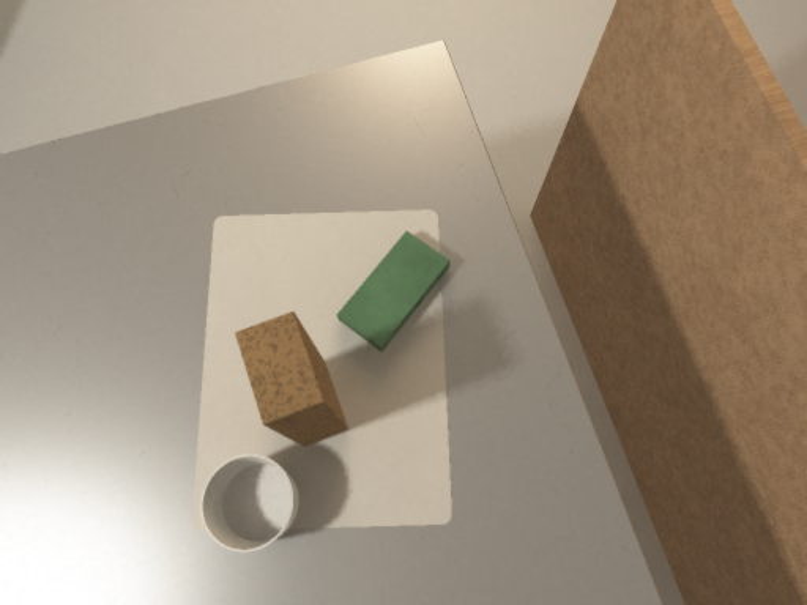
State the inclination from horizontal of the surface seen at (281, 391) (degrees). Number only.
0
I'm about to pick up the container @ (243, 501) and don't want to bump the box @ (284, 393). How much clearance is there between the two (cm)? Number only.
2.5
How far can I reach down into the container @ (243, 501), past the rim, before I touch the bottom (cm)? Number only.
4.8
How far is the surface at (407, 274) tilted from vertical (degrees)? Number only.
90
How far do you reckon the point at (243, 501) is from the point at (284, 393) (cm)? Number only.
20.7
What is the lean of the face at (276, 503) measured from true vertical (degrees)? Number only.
90
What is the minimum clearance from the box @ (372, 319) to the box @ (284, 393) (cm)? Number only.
4.4
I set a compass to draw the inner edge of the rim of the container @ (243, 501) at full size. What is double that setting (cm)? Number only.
8.0
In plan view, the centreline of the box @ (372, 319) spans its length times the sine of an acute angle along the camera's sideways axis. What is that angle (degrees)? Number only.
40
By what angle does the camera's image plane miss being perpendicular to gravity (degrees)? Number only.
18
